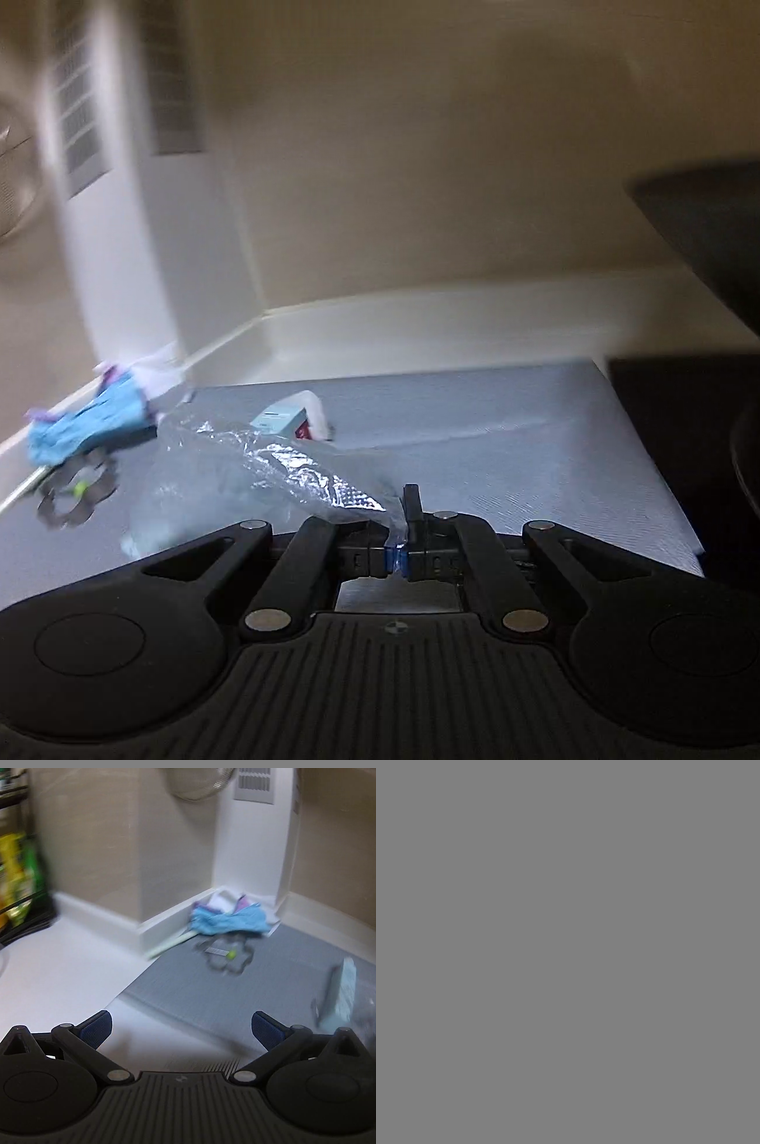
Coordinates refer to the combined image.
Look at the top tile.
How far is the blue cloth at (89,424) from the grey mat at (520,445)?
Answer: 0.350 m
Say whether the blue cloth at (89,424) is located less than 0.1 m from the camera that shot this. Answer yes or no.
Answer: no
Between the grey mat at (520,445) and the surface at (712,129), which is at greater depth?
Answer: the surface at (712,129)
